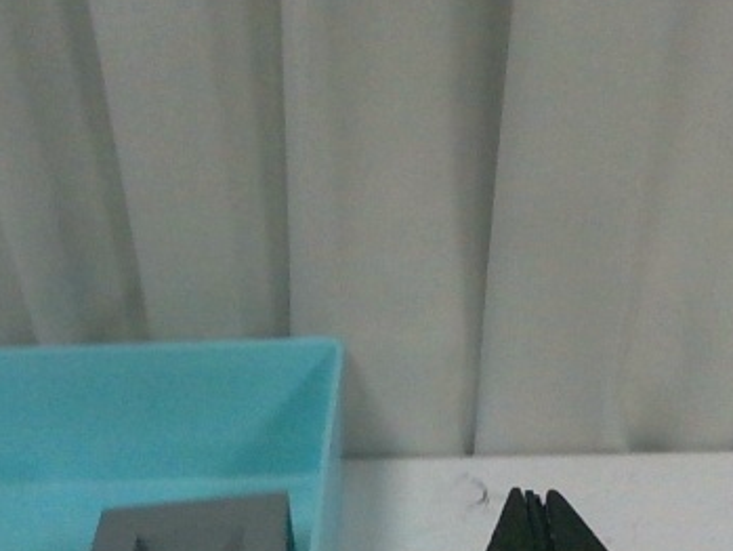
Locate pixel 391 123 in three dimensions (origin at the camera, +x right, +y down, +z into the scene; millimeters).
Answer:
(13, -77, 431)

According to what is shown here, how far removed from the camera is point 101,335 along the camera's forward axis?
516 millimetres

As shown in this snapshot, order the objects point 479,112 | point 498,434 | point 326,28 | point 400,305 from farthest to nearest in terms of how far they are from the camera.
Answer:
point 498,434, point 400,305, point 479,112, point 326,28

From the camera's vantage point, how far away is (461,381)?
0.520 metres

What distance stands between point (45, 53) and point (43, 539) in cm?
27.8

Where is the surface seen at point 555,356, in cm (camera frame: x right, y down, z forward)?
(11.4, 4.9, 49.7)

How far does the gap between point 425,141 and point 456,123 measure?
19mm

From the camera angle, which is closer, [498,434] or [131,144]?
[131,144]

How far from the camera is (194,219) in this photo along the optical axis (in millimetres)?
463

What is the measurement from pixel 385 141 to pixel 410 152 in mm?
15

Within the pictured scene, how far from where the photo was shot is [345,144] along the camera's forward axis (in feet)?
1.424

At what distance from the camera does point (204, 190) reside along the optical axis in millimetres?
453

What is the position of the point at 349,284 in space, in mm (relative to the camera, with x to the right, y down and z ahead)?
(-9, 6, 480)

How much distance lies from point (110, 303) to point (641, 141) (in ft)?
1.033

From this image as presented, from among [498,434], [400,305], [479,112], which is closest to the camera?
[479,112]

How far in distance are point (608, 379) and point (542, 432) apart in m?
0.059

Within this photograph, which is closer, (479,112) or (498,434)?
(479,112)

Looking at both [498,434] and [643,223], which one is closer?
[643,223]

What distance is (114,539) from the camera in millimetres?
392

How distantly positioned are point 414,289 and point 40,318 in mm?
216

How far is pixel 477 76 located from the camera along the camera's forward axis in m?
0.422

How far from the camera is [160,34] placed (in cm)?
40.9

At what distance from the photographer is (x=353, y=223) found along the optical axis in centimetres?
45.9
